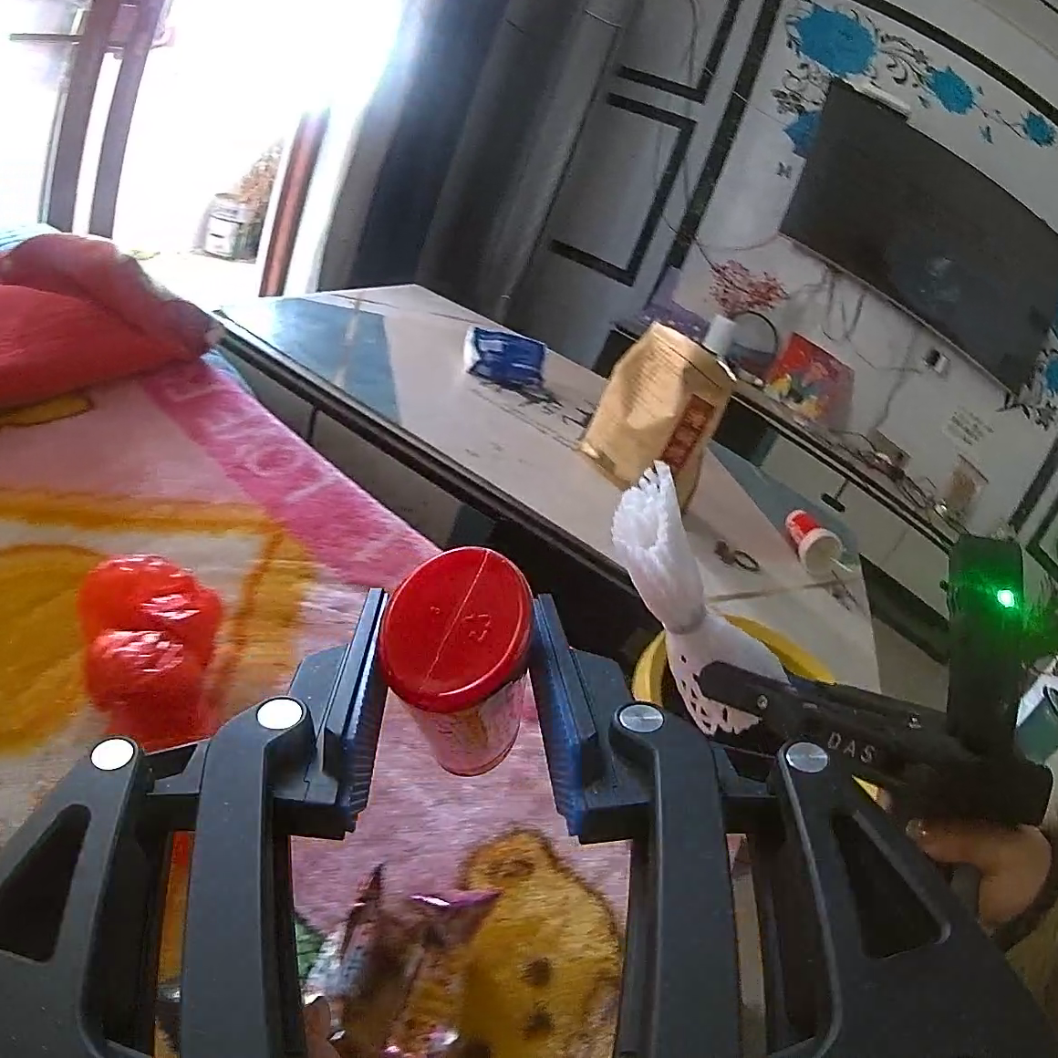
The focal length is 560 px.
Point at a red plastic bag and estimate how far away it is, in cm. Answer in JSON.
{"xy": [147, 648], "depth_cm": 18.5}
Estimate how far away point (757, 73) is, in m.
1.654
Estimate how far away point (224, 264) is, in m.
2.568
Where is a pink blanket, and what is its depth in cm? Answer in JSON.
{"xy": [10, 512], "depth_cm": 26.0}
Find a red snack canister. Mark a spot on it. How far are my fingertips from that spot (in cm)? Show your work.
Where the fingertips would meet: at (461, 618), depth ≈ 13.1 cm
Red snack canister: at (461, 667), depth ≈ 9.6 cm
Ahead = object depth - fingertip depth = 9.6 - 13.1 = -3.5 cm
Right of the fingertips ≈ 0.0 cm
Down from the fingertips ≈ 0.0 cm
Distance = √(ahead² + right² + down²) = √((-3.5)² + 0.0² + 0.0²) = 3.5 cm
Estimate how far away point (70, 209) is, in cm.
110.3
